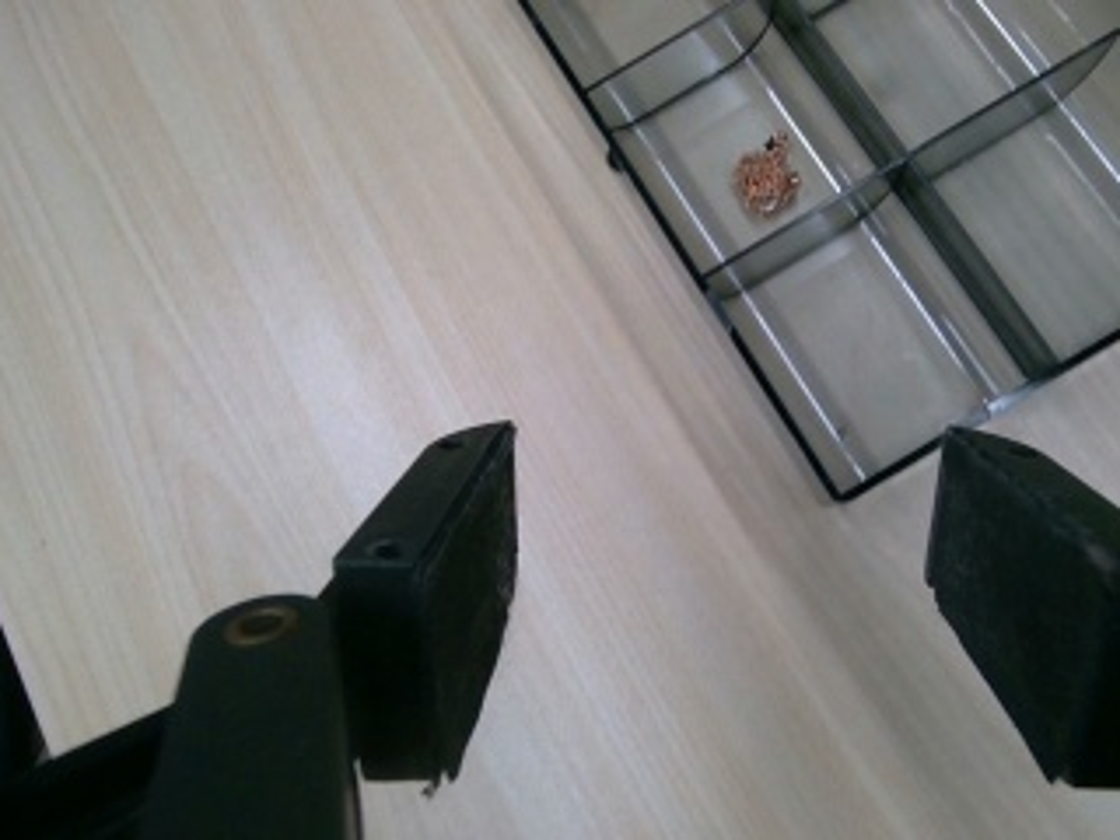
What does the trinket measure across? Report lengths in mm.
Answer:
16 mm
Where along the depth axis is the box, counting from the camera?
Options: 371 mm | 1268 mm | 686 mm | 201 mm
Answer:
201 mm
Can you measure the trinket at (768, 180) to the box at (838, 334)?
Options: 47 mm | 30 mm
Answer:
47 mm
